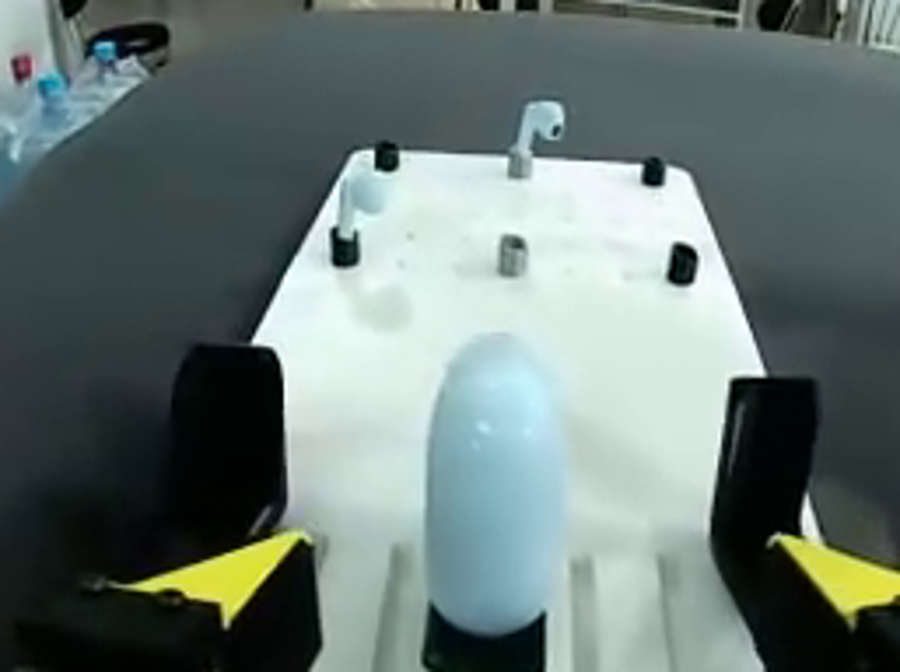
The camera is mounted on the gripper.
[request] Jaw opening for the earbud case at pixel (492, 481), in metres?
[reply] I'd say 0.022 metres.
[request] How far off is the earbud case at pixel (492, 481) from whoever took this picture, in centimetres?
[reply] Looks like 11.1 centimetres.
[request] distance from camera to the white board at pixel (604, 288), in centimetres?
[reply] It's about 25.5 centimetres away.
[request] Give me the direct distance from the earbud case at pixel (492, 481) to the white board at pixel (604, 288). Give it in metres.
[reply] About 0.150 metres apart.
